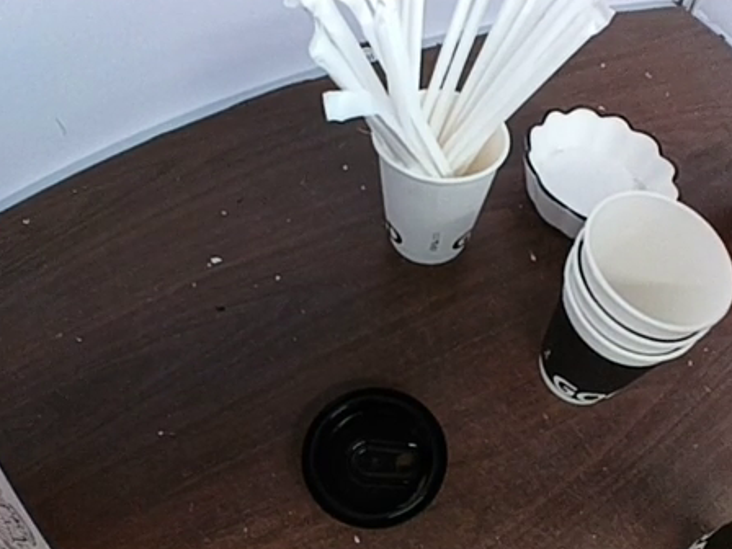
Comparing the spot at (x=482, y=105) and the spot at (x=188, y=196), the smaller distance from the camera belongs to the spot at (x=482, y=105).
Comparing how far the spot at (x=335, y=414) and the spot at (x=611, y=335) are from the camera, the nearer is the spot at (x=611, y=335).
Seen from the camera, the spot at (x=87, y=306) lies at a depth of 0.410 m.
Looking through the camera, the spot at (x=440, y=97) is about 0.356 m away.
